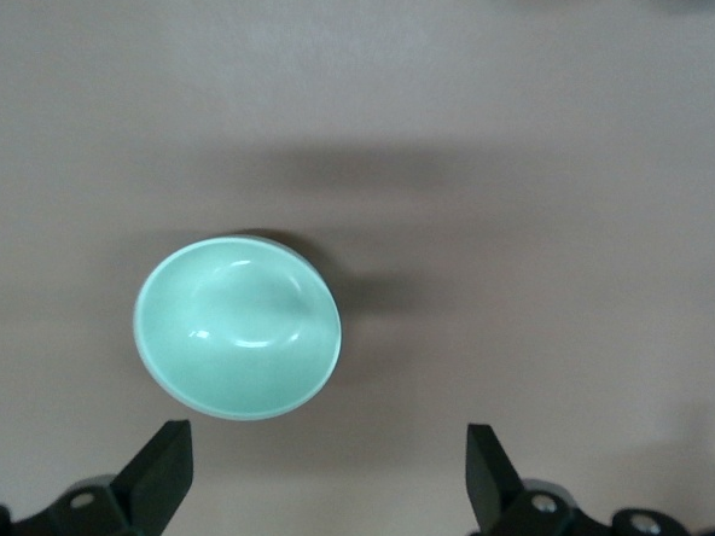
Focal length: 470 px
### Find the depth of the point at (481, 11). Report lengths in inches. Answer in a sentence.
Its depth is about 11.4 inches.

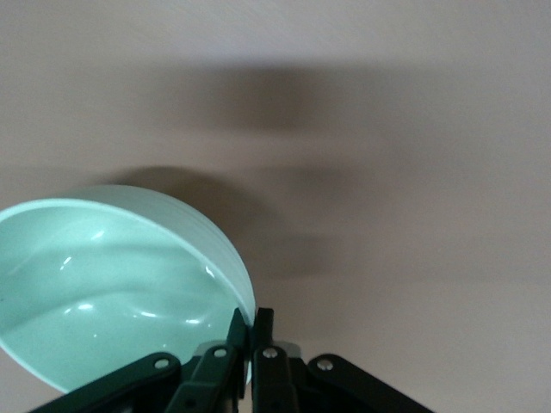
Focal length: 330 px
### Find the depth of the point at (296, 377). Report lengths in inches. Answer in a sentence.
Its depth is about 4.4 inches.

